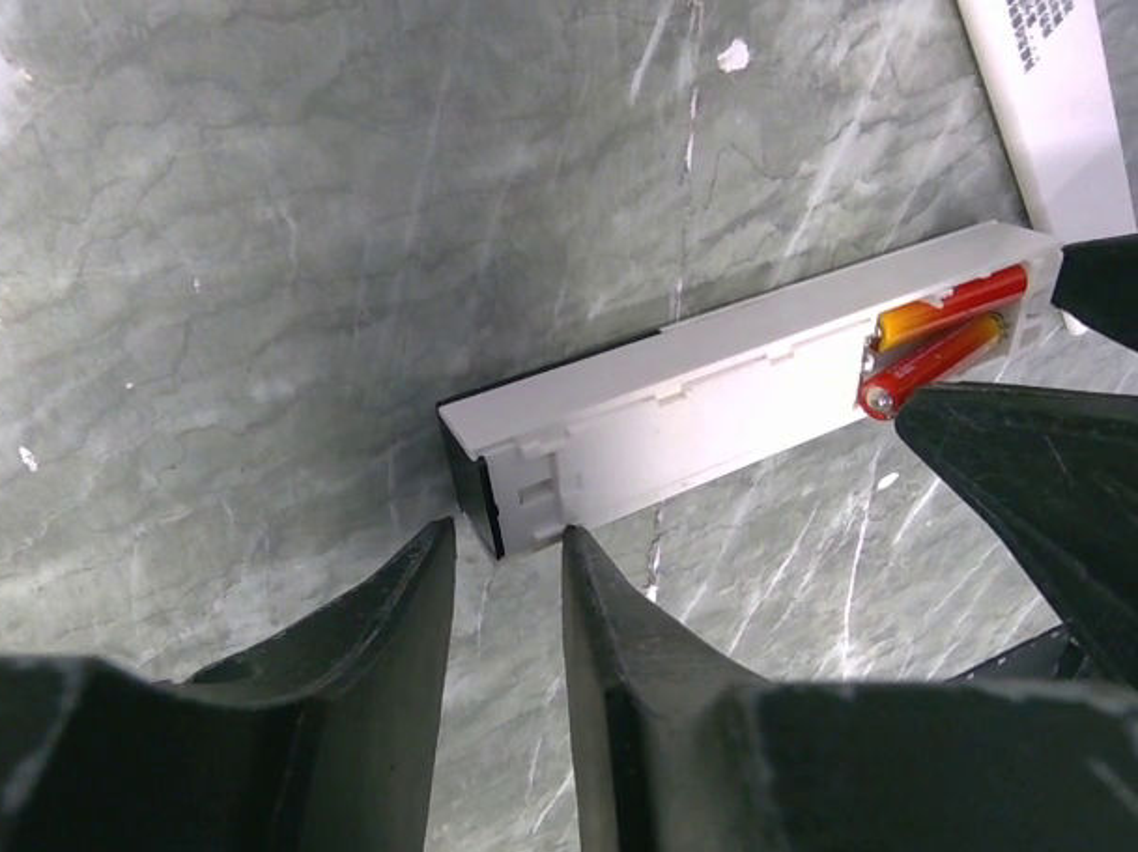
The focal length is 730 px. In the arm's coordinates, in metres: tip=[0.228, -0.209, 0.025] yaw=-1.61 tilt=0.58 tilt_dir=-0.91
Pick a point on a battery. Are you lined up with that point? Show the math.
Battery: at (910, 322)
Where the gripper would land: (508, 539)
Error right in the picture ≈ 0.093 m
Error up in the picture ≈ 0.036 m
Picture right, in the arm's axes = (cos(yaw), sin(yaw)) = (cos(-1.61), sin(-1.61)) = (-0.039, -0.999)
Picture up, in the arm's axes = (-sin(yaw), cos(yaw)) = (0.999, -0.039)
Move = error right × picture right + error up × picture up = 0.093 × (-0.039, -0.999) + 0.036 × (0.999, -0.039) = (0.032, -0.094) m
Goal = tip + move = (0.228, -0.209) + (0.032, -0.094) = (0.260, -0.303) m
Length of the move = √(0.032² + (-0.094)²) = 0.099 m
Lined up (within 0.02 m)? 0.099 ≥ 0.02, so no
